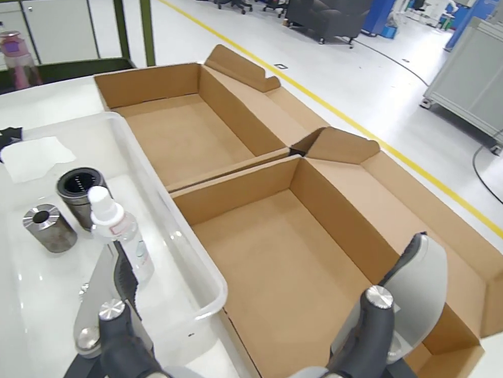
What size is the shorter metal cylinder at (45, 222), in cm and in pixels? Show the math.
True span ≈ 6.2 cm
Endpoints: (31, 208), (70, 247)
Span in pixels = √((70 - 31)² + (247 - 208)²) = 55 px
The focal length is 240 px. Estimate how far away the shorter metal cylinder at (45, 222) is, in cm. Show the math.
Distance = focal length × true span / span in pixels = 240 × 6.2 / 55 = 27.1 cm
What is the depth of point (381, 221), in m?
0.341
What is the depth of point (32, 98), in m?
0.468
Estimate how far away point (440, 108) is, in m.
2.542
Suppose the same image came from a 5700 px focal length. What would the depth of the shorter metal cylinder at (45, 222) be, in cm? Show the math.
Distance = focal length × true span / span in pixels = 5700 × 6.2 / 55 = 642.5 cm
